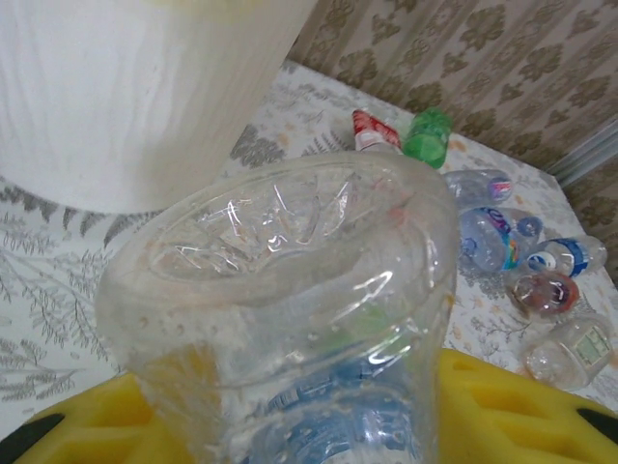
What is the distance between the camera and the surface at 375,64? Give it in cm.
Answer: 59.6
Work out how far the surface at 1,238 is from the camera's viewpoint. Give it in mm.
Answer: 259
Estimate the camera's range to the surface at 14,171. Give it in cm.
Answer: 26.4
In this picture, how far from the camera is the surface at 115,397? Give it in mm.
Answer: 68
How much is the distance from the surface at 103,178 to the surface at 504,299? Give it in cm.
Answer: 48.0
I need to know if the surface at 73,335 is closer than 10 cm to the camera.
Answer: no
